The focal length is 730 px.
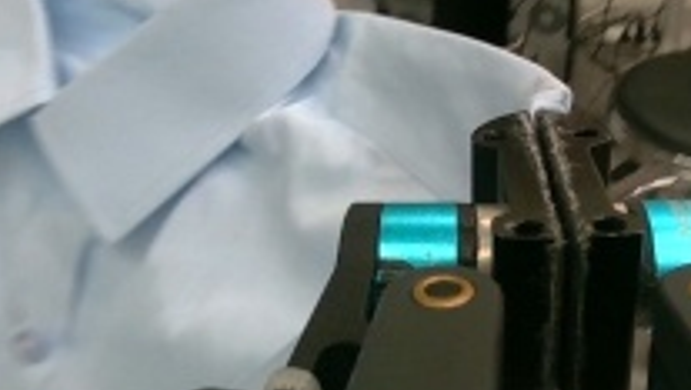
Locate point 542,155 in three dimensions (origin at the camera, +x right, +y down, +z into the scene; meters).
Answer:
(0.028, -0.006, 0.101)

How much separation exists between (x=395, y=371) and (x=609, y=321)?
0.031 m

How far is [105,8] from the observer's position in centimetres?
27.8

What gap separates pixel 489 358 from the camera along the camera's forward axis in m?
0.061

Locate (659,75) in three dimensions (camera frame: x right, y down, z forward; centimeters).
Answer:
(48.1, -18.4, 104.9)

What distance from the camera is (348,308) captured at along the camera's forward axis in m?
0.080

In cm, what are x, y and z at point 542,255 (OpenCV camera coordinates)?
(2.2, 0.7, 7.8)

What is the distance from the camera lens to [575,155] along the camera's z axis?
0.095 meters

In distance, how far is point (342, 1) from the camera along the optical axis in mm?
2384

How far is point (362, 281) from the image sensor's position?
3.28 inches

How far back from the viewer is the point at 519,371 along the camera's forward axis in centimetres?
8.2

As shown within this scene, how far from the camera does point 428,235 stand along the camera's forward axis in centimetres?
8.7

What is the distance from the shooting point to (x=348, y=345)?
0.076 meters
